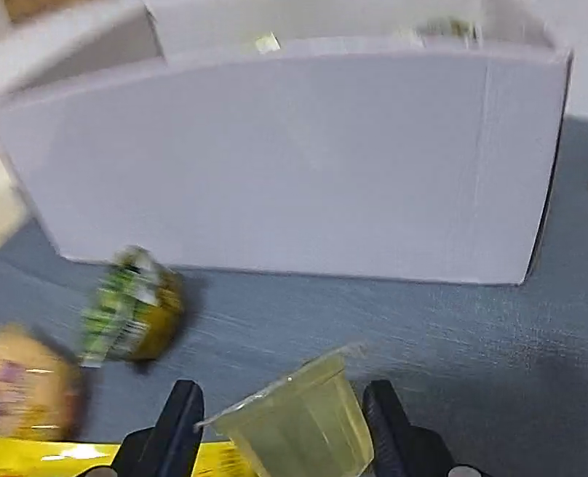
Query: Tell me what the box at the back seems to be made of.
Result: It seems to be made of thin card or cardboard.
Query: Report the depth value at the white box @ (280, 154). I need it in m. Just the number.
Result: 0.183
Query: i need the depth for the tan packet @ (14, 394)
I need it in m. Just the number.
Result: 0.174
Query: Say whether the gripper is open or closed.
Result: The gripper's jaws are open, with space between them.
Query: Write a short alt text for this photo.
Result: Two black gripper fingers on either side of a pale yellow cup, with wrapped snacks and a whitish box on a dark surface.
